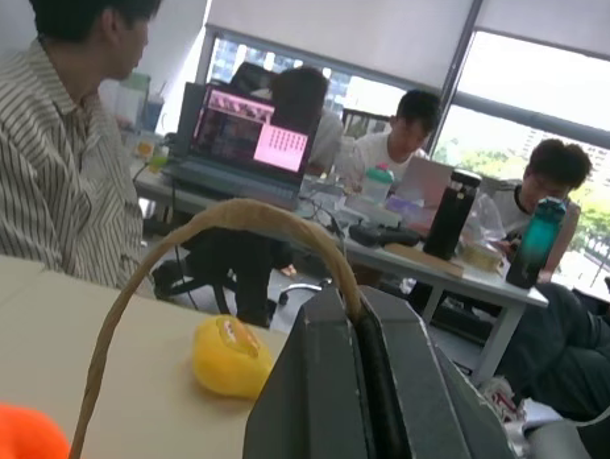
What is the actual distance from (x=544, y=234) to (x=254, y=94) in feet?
2.73

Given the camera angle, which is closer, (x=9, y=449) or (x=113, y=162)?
(x=9, y=449)

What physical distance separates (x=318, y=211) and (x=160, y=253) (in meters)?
1.24

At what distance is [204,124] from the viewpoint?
1450 millimetres

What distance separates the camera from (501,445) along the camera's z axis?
61 millimetres

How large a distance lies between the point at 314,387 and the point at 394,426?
0.01m

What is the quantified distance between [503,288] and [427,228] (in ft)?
0.92

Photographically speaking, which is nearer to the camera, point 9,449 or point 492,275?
point 9,449

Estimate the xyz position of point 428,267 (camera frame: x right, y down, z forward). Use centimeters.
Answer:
(28.2, 8.7, 118.6)

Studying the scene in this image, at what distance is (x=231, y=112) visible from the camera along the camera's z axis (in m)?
1.44

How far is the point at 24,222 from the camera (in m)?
0.92

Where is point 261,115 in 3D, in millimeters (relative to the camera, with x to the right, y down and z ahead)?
(-118, -308, 1430)

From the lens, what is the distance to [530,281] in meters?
1.22

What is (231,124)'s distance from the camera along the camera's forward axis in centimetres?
144.2

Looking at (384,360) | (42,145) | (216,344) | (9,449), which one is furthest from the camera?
(42,145)

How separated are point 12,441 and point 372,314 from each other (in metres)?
0.34

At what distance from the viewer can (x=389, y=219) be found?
4.562 ft

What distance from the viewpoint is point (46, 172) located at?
3.057ft

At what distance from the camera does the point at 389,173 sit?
1534mm

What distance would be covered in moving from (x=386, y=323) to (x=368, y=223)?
125.4cm

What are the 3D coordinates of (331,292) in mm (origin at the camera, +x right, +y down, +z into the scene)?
(5, 11, 88)

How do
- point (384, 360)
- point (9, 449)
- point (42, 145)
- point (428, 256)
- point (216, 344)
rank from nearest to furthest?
point (384, 360) → point (9, 449) → point (216, 344) → point (42, 145) → point (428, 256)

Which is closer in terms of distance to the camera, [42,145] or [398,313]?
[398,313]
